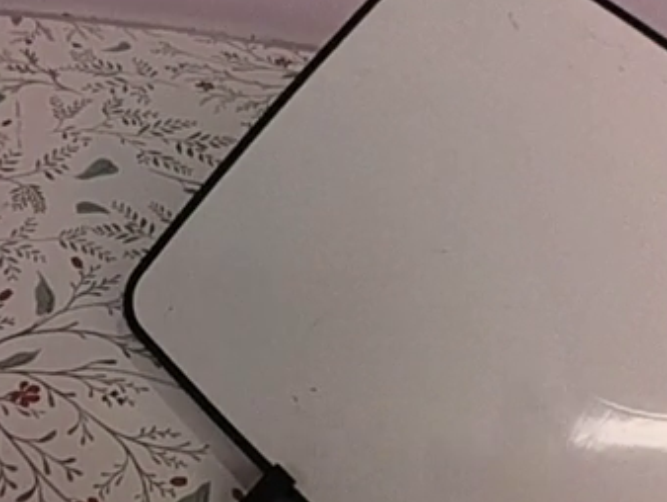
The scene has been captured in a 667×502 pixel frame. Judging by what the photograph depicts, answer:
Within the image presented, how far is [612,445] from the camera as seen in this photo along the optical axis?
27.4 cm

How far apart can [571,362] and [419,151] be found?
0.410ft

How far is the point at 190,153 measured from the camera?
49.2 centimetres

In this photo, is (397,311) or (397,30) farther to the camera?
(397,30)

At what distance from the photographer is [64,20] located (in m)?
0.574

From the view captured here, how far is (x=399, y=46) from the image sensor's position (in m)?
0.344

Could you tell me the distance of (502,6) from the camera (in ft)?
1.088

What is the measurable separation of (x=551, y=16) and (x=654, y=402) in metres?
0.197

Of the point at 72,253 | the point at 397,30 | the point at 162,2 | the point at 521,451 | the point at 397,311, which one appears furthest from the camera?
the point at 162,2

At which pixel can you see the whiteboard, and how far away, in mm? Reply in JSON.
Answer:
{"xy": [563, 283], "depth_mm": 296}

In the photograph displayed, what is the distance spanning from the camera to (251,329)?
1.091 feet

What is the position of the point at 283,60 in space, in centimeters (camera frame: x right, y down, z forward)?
(-4.7, -17.9, 61.6)

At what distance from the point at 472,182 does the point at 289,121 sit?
103 mm

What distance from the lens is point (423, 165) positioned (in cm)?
32.7

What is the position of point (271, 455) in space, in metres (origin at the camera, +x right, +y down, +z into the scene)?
(-0.030, 0.099, 0.316)

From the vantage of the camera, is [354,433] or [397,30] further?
[397,30]

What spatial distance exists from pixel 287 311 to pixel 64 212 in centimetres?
18.7

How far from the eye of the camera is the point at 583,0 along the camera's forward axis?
0.320 m
